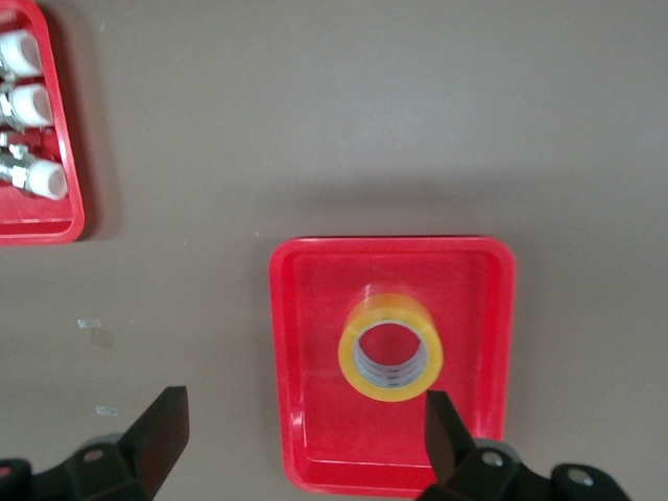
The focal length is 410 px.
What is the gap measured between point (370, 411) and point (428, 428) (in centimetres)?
39.8

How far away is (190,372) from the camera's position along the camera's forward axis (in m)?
0.529

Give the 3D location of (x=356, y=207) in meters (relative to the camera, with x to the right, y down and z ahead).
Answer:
(0.022, -0.050, 0.453)

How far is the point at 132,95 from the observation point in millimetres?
450

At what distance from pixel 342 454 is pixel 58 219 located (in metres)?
0.466

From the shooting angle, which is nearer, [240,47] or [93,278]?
[240,47]

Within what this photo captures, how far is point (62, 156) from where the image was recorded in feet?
1.453

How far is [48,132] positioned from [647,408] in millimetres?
762

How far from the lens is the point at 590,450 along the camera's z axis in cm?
49.2

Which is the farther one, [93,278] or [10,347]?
[10,347]

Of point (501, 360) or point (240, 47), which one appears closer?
point (240, 47)

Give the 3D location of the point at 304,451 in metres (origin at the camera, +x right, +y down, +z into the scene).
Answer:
(-0.043, 0.263, 0.530)

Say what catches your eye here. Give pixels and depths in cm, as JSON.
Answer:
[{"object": "tray", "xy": [314, 314], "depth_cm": 48.9}]

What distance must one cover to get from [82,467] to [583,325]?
1.627 ft

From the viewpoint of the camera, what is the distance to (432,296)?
1.535 feet

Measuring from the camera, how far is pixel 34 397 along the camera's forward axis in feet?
1.856

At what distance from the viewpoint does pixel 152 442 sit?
12.2 centimetres

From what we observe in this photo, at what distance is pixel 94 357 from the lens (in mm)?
539
